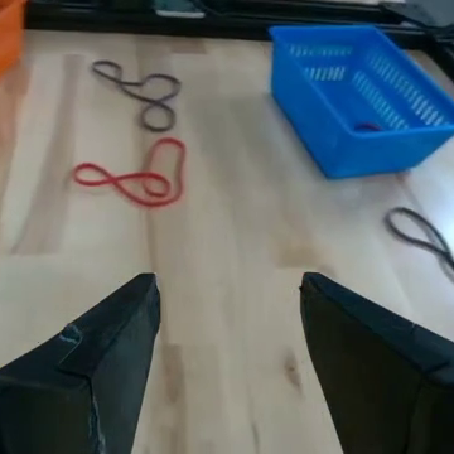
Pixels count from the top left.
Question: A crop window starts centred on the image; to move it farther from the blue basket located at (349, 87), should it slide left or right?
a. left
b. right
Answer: a

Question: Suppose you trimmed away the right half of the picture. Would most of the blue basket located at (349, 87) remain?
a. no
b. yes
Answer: a

